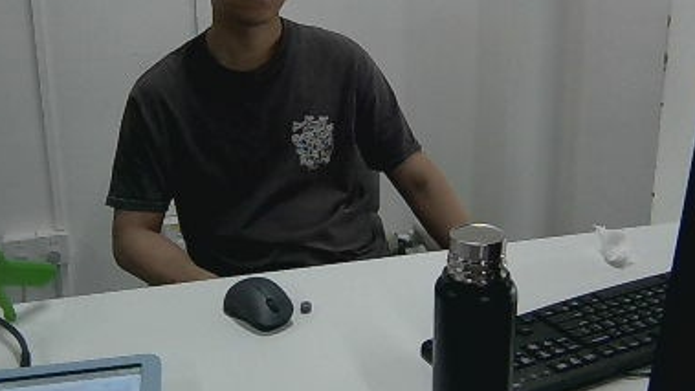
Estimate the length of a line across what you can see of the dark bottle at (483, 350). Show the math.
True span ≈ 6.7 cm
Edges: (433, 349), (511, 352)
Span in the image = √((511 − 433)² + (352 − 349)²) = 78 px
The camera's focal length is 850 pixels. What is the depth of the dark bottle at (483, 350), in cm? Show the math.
Depth = focal length × true span / span in the image = 850 × 6.7 / 78 = 73.0 cm
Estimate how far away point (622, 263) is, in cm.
117.7
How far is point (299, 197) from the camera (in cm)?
150.4
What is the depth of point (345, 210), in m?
1.542
